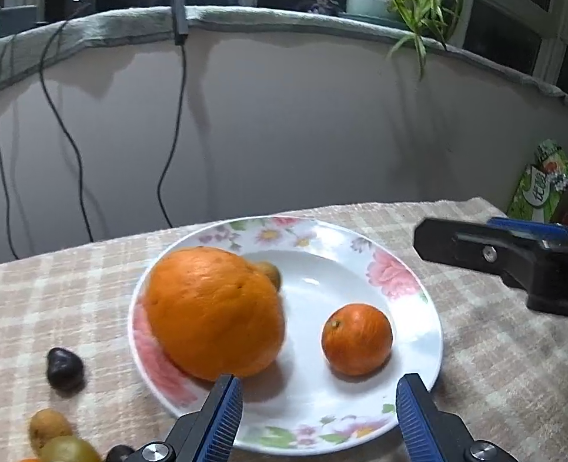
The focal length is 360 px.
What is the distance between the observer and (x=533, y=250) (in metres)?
0.087

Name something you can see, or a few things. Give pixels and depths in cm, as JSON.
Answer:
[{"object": "plate", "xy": [409, 304], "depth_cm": 21.5}, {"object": "brown fruit", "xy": [49, 428], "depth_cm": 12.9}, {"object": "dark fruit", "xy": [63, 367], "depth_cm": 16.4}, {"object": "small orange", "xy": [357, 339], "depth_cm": 18.1}, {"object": "big orange", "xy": [215, 313], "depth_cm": 14.4}, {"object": "green fruit", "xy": [71, 454], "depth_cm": 11.3}]

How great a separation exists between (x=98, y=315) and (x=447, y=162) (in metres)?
0.622

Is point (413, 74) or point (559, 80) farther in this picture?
point (559, 80)

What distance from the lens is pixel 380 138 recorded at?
21.75 inches

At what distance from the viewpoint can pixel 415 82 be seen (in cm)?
51.0

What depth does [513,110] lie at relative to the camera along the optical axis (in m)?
0.598

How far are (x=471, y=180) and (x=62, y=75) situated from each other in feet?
2.386

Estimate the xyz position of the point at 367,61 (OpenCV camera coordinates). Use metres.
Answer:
(0.112, -0.246, 0.469)

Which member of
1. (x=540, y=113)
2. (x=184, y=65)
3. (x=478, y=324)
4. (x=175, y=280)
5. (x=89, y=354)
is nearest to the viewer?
(x=175, y=280)

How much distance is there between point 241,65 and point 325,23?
12.1 centimetres

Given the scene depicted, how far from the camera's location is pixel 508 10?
3.990ft

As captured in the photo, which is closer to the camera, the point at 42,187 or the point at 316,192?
the point at 42,187

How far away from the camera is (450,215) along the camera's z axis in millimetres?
387

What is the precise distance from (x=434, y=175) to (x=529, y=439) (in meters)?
0.547

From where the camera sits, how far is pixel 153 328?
6.05 inches

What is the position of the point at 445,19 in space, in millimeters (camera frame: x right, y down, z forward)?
(173, -252, 334)

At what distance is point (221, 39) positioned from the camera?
1.298 ft
